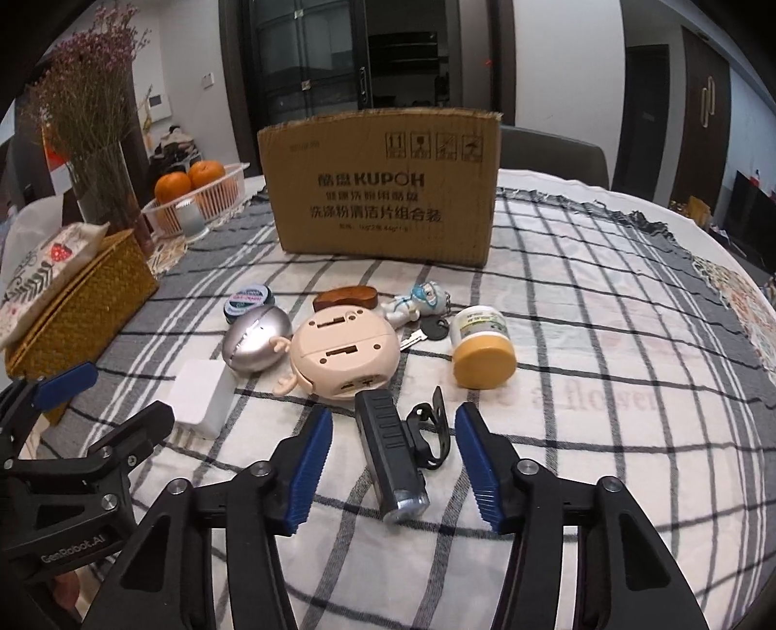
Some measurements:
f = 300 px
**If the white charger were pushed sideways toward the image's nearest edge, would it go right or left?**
Left.

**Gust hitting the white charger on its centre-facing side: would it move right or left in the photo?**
Left.

